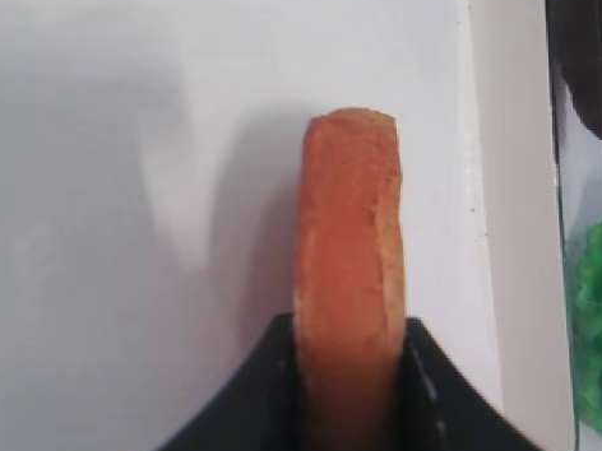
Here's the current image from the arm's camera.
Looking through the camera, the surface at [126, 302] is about 15.2 cm away.
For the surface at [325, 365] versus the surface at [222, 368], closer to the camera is the surface at [325, 365].
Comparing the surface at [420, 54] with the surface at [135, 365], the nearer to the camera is the surface at [135, 365].
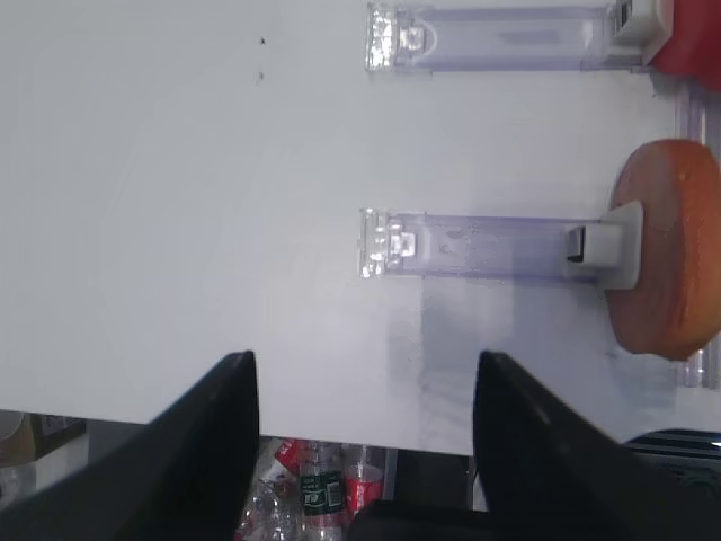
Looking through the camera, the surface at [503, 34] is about 30.4 cm away.
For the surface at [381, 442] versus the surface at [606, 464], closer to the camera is the surface at [606, 464].
